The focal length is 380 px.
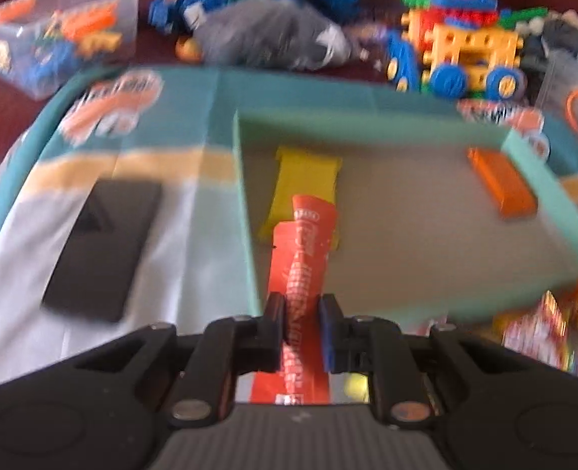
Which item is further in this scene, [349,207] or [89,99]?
[89,99]

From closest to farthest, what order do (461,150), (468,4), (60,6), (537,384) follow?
1. (537,384)
2. (461,150)
3. (468,4)
4. (60,6)

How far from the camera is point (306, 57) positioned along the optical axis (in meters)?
0.635

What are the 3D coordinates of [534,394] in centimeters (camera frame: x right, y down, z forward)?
(4.8, 3.2, 5.7)

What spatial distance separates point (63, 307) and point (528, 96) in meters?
1.061

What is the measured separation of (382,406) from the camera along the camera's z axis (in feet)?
0.205

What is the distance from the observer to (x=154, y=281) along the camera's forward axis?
1.003ft

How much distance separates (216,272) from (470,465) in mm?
290

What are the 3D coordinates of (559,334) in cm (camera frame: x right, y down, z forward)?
(23.9, 9.3, 26.2)

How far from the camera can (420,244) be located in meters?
0.365

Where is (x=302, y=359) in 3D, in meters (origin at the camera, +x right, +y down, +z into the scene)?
(0.005, 0.046, 0.132)

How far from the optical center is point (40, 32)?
0.448 meters

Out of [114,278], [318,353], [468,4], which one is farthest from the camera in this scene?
[468,4]

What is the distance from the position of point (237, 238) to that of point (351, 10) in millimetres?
650

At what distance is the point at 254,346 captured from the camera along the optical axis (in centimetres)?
9.9

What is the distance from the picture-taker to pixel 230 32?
58.2 cm

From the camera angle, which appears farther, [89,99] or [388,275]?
[89,99]

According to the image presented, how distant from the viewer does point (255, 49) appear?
586mm

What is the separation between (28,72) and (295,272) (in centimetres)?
65.7

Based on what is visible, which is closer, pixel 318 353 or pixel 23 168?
pixel 318 353

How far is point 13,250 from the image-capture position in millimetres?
307

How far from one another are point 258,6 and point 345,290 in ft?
1.868

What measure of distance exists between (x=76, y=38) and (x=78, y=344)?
1.788 ft
